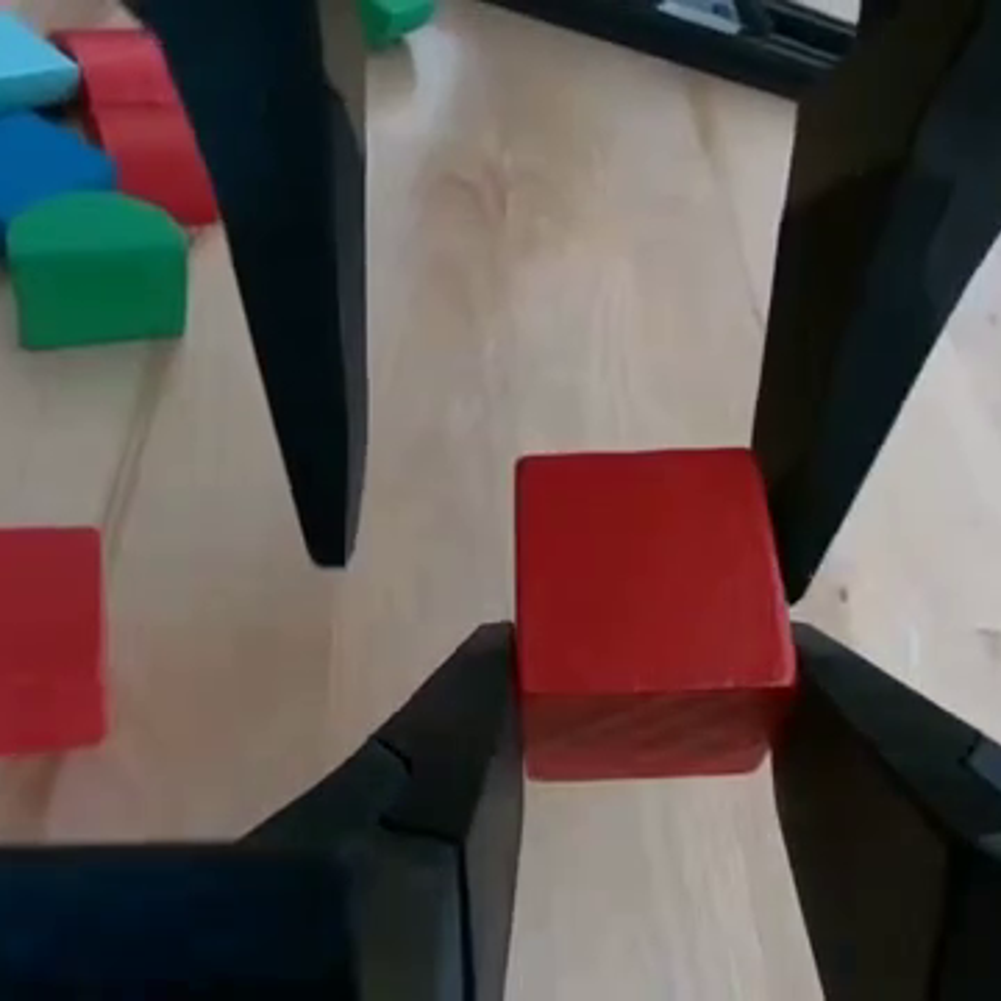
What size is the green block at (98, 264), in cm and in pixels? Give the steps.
Actual size ≈ 3.4 cm
Edges: (92, 194), (105, 340)
Size in pixels = √((105 − 92)² + (340 − 194)²) = 147 px
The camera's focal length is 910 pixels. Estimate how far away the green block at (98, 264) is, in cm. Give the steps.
Depth = focal length × actual size / size in pixels = 910 × 3.4 / 147 = 21.0 cm
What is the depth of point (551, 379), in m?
0.272
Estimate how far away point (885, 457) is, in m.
0.304
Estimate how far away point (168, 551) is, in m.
0.196
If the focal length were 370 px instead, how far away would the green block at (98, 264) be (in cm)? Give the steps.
Depth = focal length × actual size / size in pixels = 370 × 3.4 / 147 = 8.6 cm
